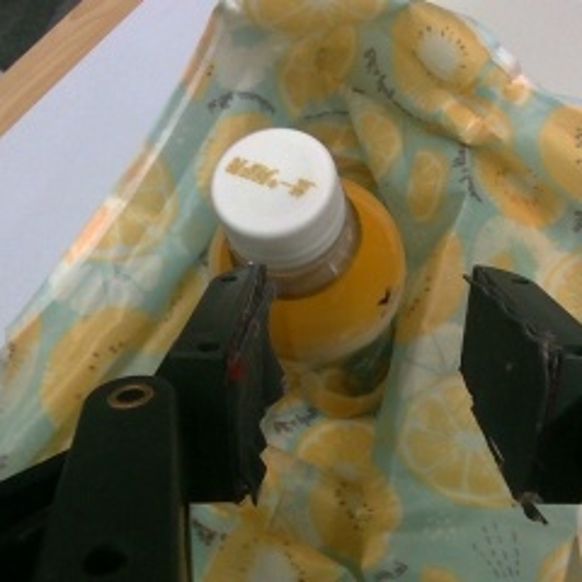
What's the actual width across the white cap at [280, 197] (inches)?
1.1 inches

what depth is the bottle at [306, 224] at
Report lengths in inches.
4.6 inches

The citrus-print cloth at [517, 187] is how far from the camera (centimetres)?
22.1 centimetres

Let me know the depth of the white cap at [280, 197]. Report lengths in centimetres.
11.8 centimetres

